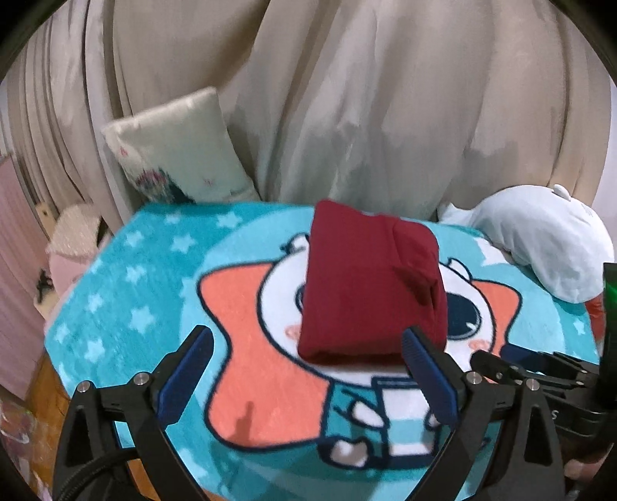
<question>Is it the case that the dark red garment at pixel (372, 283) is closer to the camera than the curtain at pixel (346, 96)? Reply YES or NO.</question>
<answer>YES.</answer>
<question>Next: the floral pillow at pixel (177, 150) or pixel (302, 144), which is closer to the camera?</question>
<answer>the floral pillow at pixel (177, 150)</answer>
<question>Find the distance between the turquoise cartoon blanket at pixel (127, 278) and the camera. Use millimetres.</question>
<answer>Roughly 355 millimetres from the viewpoint.</answer>
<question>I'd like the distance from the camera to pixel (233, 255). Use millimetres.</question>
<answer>The camera is 394 millimetres from pixel (233, 255).</answer>
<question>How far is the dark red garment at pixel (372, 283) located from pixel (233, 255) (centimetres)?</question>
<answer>They're about 24 centimetres apart.</answer>
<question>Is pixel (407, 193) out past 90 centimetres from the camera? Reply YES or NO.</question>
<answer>NO.</answer>
